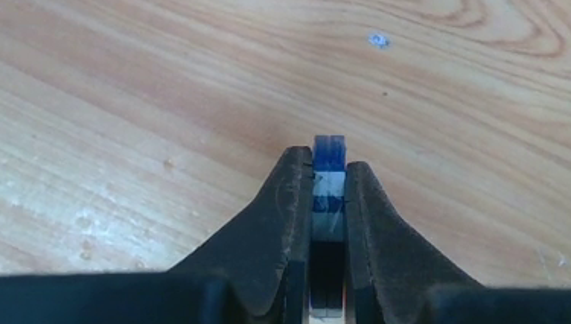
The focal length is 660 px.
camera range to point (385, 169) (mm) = 208
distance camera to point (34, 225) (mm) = 199
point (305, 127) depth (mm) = 205
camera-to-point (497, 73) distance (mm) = 211
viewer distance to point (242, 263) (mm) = 86
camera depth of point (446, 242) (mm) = 210
